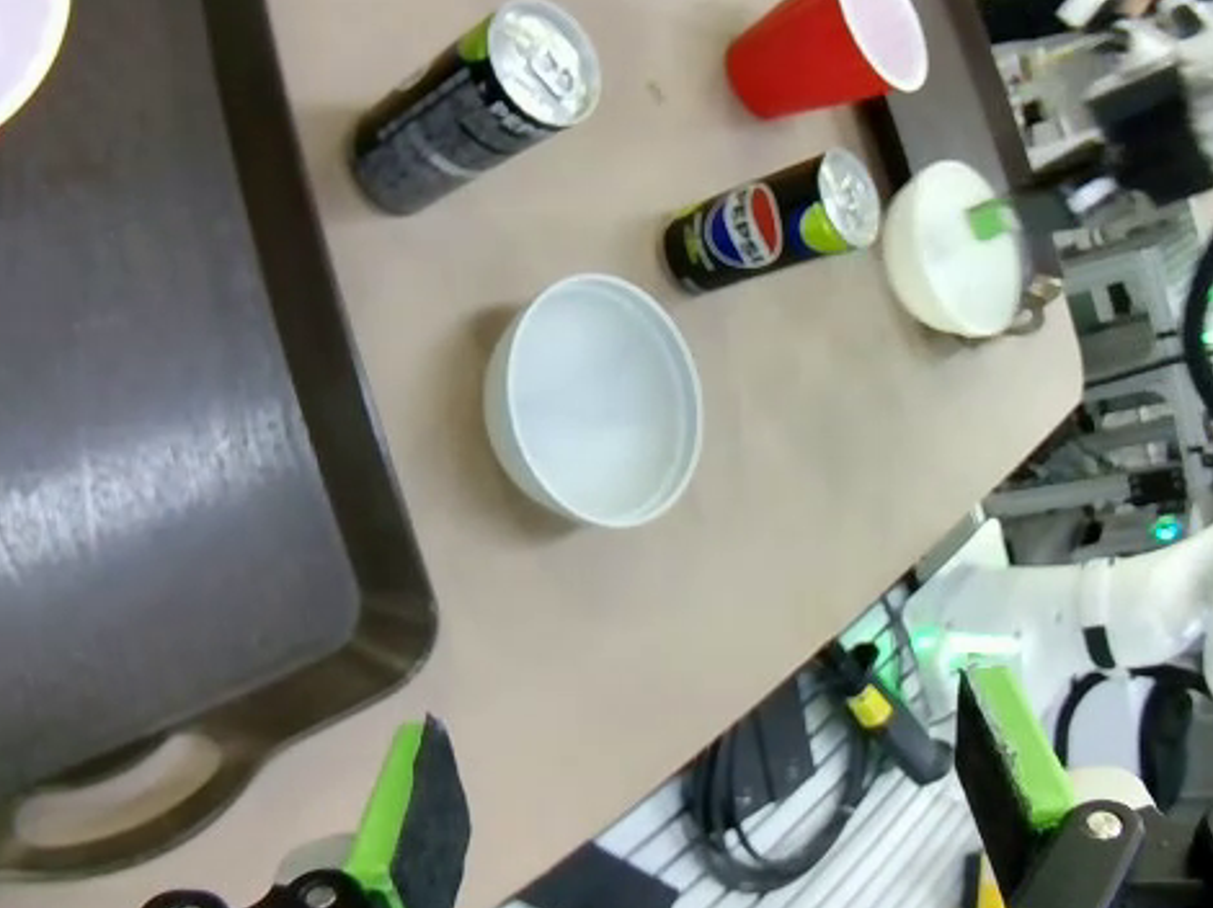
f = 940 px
In reality, the dark can at (520, 78) is 4.9 cm wide.
The estimated depth of the tray at (125, 535) from the camera is 30.7 cm.
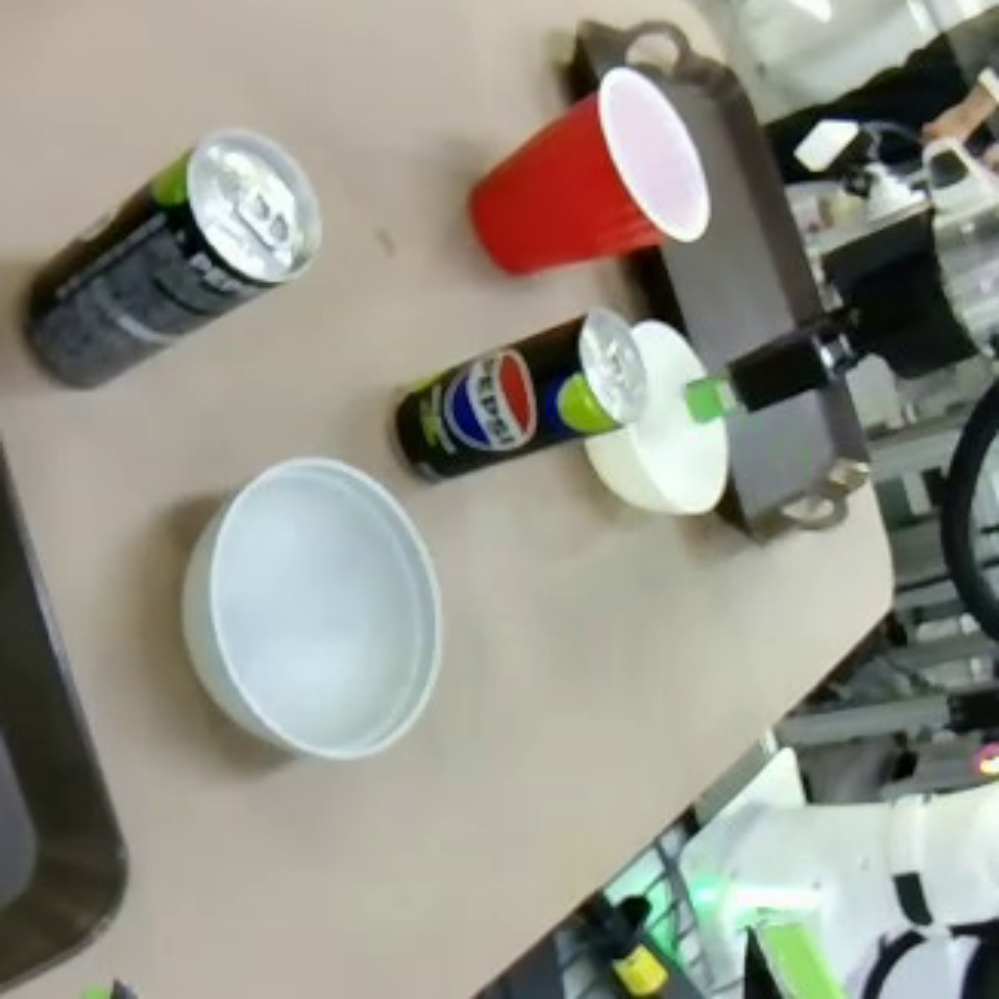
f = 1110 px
The estimated depth of the dark can at (225, 225) from the camera is 32.7 cm.
